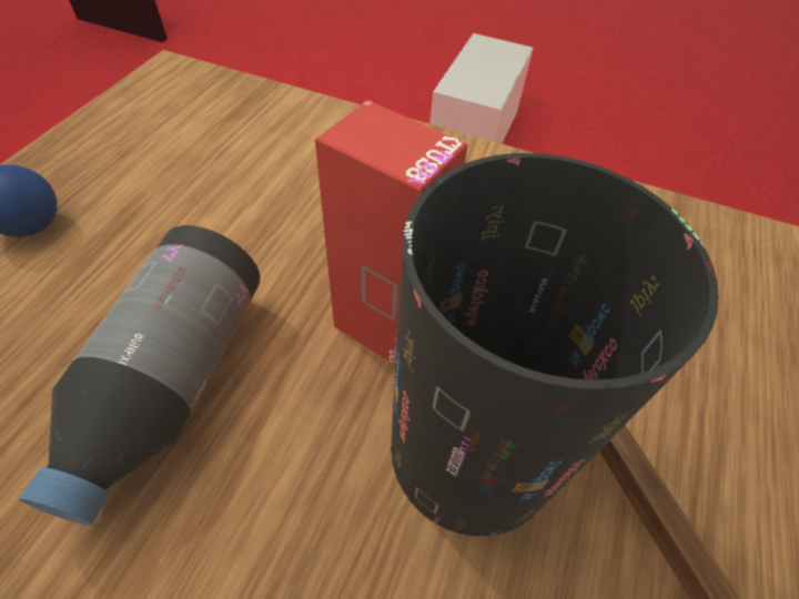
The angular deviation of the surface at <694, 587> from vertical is 0°.
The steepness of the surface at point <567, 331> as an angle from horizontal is 90°.
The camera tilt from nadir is 37°.
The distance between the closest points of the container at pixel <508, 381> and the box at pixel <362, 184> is 14 mm.
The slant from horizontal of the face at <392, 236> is 90°.
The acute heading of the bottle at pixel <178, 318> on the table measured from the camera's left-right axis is 76°.
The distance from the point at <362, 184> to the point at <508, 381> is 112 mm.
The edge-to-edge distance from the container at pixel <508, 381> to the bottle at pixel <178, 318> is 96 mm.
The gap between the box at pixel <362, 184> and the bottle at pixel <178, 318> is 45 mm.
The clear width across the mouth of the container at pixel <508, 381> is 84 mm.
